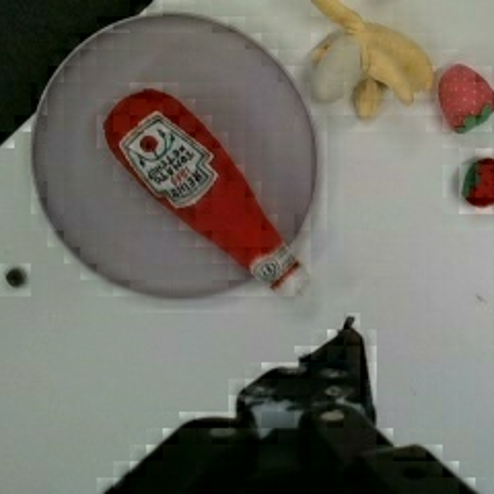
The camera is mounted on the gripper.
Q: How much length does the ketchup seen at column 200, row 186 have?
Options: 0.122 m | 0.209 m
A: 0.209 m
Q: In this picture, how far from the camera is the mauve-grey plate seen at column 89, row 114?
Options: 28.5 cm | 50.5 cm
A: 50.5 cm
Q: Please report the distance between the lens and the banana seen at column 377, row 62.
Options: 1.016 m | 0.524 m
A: 0.524 m
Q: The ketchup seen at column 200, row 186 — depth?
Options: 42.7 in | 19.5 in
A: 19.5 in
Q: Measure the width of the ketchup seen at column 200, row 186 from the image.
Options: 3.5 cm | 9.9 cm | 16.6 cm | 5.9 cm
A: 5.9 cm
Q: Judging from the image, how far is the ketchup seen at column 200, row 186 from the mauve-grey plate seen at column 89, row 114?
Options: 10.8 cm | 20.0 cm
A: 10.8 cm
